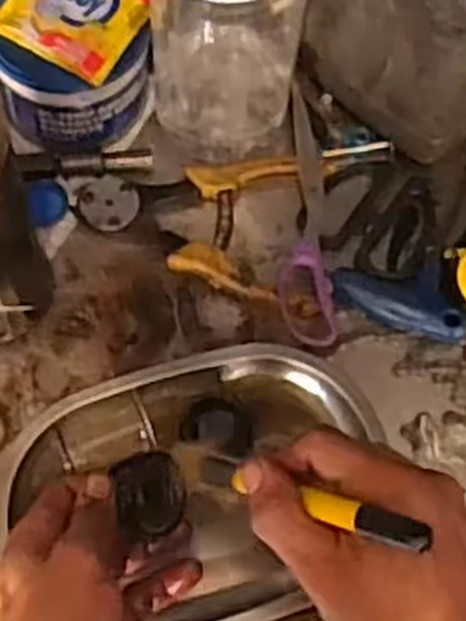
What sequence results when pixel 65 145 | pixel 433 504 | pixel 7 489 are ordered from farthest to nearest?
1. pixel 65 145
2. pixel 7 489
3. pixel 433 504

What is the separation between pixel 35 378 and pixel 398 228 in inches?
10.19

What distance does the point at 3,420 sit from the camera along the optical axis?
1.956 ft

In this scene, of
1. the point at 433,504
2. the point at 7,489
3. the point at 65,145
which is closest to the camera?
the point at 433,504

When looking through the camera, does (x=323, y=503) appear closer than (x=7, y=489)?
Yes

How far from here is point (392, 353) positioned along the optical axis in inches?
24.49

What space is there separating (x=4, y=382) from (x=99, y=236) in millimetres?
112

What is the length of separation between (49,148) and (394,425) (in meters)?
0.29

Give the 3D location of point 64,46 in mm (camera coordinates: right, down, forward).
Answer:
(-100, -156, 574)

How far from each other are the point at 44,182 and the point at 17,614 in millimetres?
316

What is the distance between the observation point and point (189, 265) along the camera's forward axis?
0.62 m

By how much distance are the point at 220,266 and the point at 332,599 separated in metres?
0.25

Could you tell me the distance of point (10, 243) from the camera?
0.57 m

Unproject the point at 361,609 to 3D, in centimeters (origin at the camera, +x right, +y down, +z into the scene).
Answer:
(5.5, 12.7, 42.1)

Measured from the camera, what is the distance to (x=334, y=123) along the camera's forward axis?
0.68 m

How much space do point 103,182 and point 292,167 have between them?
4.94 inches

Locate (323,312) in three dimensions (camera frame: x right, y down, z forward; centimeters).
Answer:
(5.6, 0.1, 61.0)

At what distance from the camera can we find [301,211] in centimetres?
64.7

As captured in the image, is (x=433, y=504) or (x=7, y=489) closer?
(x=433, y=504)

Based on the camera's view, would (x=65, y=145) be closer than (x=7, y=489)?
No

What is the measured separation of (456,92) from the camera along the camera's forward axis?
588 millimetres

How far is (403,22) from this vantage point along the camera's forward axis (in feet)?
1.88

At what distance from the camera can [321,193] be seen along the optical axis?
25.07 inches
